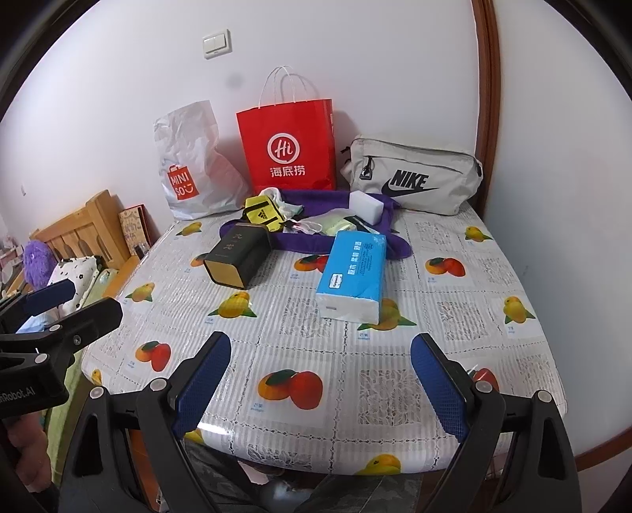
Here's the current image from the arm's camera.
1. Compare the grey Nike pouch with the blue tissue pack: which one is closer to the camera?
The blue tissue pack
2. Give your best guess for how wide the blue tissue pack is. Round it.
Around 0.09 metres
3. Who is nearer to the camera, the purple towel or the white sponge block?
The white sponge block
